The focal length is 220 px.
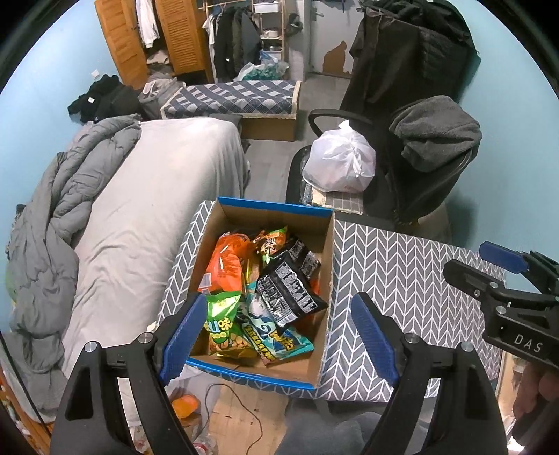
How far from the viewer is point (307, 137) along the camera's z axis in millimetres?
1639

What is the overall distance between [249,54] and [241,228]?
1.884 metres

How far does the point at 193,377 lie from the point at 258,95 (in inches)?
73.88

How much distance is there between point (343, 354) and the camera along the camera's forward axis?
36.2 centimetres

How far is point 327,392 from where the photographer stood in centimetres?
32.7

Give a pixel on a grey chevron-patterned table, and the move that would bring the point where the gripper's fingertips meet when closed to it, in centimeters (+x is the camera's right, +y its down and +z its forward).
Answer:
(402,273), offset (28.3, 5.2, 29.7)

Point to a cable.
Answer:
(233, 392)

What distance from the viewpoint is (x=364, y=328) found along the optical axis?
97mm

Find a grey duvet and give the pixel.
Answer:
(73, 197)

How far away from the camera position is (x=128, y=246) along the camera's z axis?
75.3 cm

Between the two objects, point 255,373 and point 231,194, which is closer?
point 255,373

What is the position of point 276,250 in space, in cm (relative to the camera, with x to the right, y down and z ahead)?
(-0.4, 2.7, 39.5)

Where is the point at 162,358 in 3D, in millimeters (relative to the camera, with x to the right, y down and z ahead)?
(-49, 52, 70)

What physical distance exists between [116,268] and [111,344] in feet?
1.066

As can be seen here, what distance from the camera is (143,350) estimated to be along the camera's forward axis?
70mm

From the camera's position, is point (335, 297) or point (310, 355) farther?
point (335, 297)

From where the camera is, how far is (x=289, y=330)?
0.332 meters

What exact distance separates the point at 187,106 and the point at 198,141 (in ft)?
2.284

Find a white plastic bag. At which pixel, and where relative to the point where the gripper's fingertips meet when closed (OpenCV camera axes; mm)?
[341,161], offset (208, -281, 534)

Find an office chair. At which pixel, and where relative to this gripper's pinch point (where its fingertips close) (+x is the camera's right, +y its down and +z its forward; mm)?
[377,185], offset (410, -242, 679)

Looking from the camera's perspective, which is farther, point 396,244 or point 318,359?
point 396,244

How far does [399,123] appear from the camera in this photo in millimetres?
528
